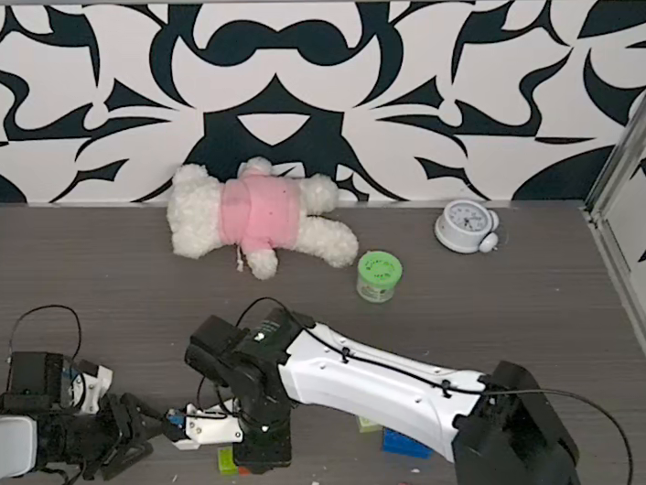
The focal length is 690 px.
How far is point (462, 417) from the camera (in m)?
0.53
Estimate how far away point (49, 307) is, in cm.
81.0
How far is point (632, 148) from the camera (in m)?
1.16
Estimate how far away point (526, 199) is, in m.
1.27
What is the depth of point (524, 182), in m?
1.25
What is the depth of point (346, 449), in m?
0.94
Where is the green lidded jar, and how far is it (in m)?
(378, 272), 1.079 m
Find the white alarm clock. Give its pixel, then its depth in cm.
(466, 226), 116.0 cm
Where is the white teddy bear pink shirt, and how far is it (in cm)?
(256, 212), 109.8 cm
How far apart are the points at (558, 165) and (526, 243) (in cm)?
15.0
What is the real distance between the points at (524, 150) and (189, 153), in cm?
57.5
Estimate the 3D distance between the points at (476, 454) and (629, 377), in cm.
70.9
